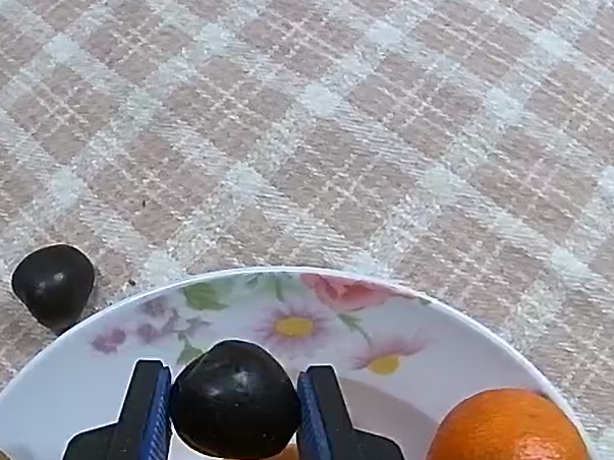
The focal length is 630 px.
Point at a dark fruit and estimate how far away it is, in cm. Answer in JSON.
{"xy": [235, 406], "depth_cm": 10.8}
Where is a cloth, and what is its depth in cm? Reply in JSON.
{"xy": [173, 39], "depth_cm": 22.9}
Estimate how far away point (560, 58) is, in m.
0.203
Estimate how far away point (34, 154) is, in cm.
22.0
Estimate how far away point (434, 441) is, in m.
0.130
